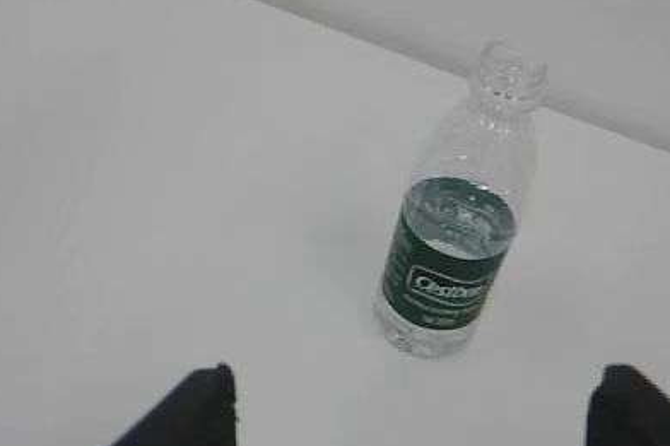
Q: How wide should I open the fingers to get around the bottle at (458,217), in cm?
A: I'd estimate 5.4 centimeters.
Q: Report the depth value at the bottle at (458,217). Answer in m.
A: Around 0.387 meters.
